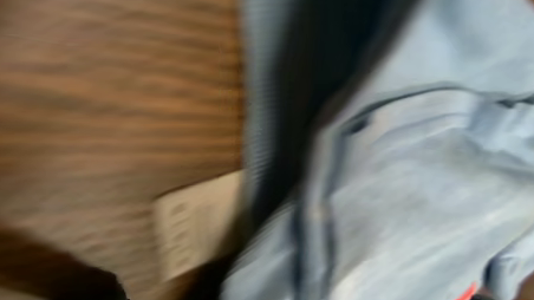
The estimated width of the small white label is 0.9 inches.
